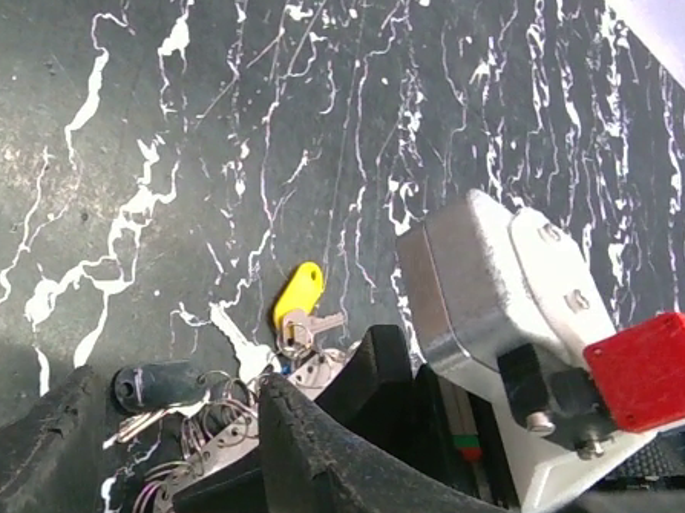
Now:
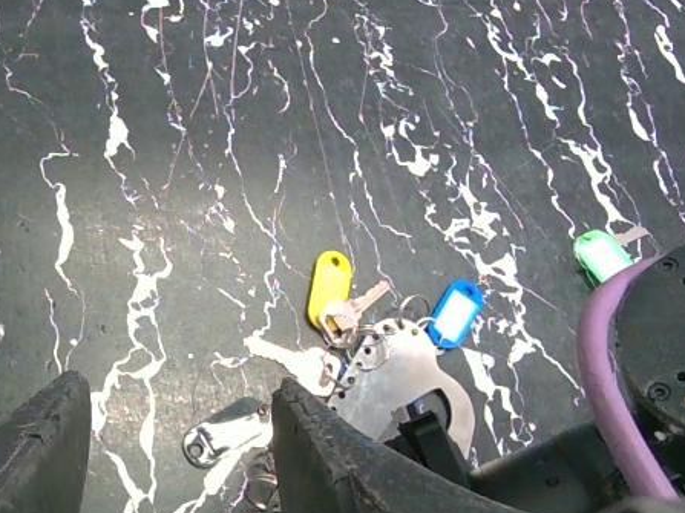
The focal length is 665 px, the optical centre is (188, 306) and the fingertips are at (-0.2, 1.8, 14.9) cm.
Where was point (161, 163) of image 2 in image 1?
[205, 91]
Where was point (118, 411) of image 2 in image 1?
[66, 311]
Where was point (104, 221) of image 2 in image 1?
[131, 113]
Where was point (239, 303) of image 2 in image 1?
[219, 267]
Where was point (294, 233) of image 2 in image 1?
[289, 229]
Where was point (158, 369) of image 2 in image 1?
[121, 290]
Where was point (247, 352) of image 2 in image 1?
[207, 318]
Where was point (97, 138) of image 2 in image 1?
[158, 29]
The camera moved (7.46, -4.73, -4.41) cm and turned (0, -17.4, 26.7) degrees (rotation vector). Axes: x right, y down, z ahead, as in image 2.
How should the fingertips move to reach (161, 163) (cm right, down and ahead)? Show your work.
Same point in image 1: (205, 91)
Lens distortion: small
Corrected for the turn = (205, 91) rotated by (0, 17.4, -26.7) degrees = (302, 53)
Disparity in x = 302 − 161 = 141 px
Pixels from centre = 302 − 188 = 114 px
Depth = (focal length × move right − pixels from centre × move ahead) ÷ disparity = (665 × 7.46 − 114 × (-4.41)) ÷ 141 = (4960.9 − (-502.74)) ÷ 141 = 5463.64 ÷ 141 = 38.7 cm
Right of the camera = (x − centre x) × depth ÷ focal length = (161 − 188) × 38.7 ÷ 665 = -1.6 cm
Down from the camera = (y − centre y) × depth ÷ focal length = (163 − 306) × 38.7 ÷ 665 = -8.3 cm
Offset = (right, down, depth) − fingertips = (-1.6, -8.3, 38.7) − (-0.2, 1.8, 14.9) = (-1.4, -10.1, 23.8) cm
If I closed now, would that point be between the fingertips? no
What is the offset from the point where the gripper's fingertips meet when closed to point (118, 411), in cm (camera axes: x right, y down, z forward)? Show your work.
Same point in image 1: (66, 311)
Lens distortion: small
Corrected for the turn = (66, 311) rotated by (0, 17.4, -26.7) degrees = (278, 318)
Disparity in x = 278 − 118 = 160 px
Pixels from centre = 278 − 188 = 90 px
Depth = (focal length × move right − pixels from centre × move ahead) ÷ disparity = (665 × 7.46 − 90 × (-4.41)) ÷ 160 = (4960.9 − (-396.9)) ÷ 160 = 5357.8 ÷ 160 = 33.5 cm
Right of the camera = (x − centre x) × depth ÷ focal length = (118 − 188) × 33.5 ÷ 665 = -3.5 cm
Down from the camera = (y − centre y) × depth ÷ focal length = (411 − 306) × 33.5 ÷ 665 = 5.3 cm
Offset = (right, down, depth) − fingertips = (-3.5, 5.3, 33.5) − (-0.2, 1.8, 14.9) = (-3.3, 3.5, 18.6) cm
If I closed now, would that point be between the fingertips? no
